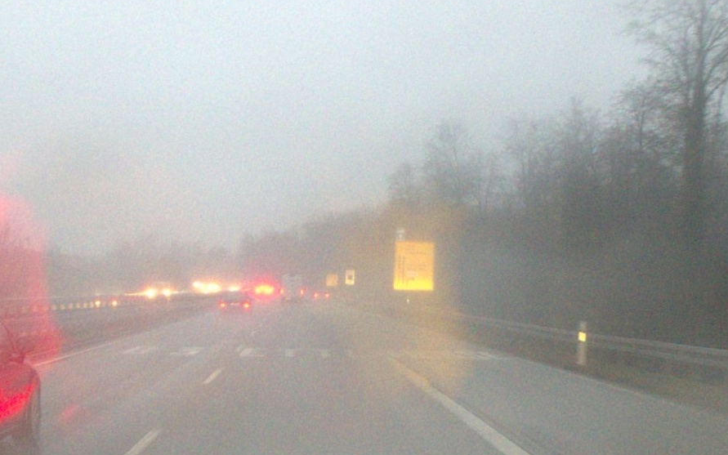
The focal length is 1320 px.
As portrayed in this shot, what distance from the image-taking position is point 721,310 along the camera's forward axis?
36585 mm

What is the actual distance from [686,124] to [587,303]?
35048mm

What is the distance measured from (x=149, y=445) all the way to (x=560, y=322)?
60.3ft

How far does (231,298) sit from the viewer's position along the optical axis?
68470mm

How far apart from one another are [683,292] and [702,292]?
306 cm

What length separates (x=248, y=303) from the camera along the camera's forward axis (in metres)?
68.6

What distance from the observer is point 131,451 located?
11862 mm

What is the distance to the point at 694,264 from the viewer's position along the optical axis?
204 feet

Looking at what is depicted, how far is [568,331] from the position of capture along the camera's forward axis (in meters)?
30.0

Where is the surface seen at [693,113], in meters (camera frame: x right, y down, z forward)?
(15.55, -5.07, 62.88)

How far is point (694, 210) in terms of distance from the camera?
6261 cm

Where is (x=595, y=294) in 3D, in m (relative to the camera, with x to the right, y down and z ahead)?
(5.24, 1.46, 30.01)

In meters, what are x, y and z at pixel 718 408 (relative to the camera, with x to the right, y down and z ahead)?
(5.00, 2.43, 18.61)

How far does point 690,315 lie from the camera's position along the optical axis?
39.8 meters

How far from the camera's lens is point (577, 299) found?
30.1m

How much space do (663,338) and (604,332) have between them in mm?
10174
